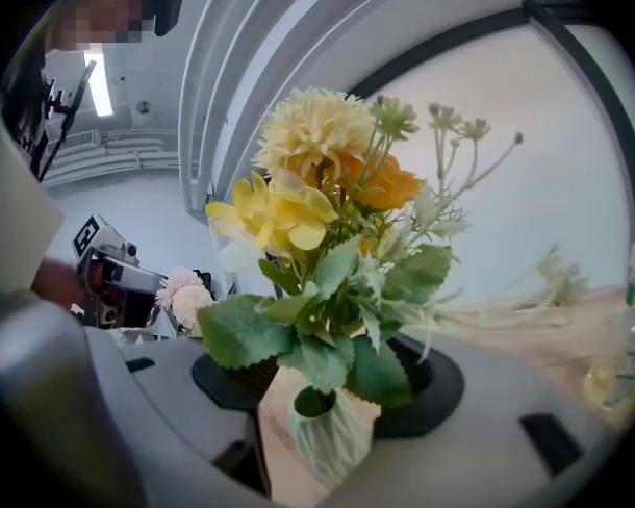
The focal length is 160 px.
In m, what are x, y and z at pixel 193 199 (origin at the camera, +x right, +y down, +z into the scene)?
(-1.869, -0.797, 1.919)

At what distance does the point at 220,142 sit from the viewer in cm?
114.2

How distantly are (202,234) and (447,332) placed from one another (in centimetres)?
289.3

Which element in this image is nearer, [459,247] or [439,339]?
[439,339]

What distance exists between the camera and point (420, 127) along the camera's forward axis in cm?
51.4

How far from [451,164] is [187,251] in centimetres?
291.2

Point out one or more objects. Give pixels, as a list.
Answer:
- vase [322, 435]

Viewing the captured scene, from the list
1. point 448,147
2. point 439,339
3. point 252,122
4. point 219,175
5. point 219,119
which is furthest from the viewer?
point 219,175

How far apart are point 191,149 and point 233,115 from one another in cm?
47.9

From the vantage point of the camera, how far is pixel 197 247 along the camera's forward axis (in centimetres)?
208.5

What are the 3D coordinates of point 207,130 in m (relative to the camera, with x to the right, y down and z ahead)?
(-0.832, -0.913, 0.840)

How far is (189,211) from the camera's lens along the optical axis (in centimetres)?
205.9

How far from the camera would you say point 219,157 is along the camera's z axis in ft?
4.313

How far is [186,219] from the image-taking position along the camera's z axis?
6.600 feet

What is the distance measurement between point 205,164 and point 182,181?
0.402 meters

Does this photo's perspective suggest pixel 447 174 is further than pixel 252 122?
No

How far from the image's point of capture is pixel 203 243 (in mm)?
2177

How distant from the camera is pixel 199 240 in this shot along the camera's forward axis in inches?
83.82
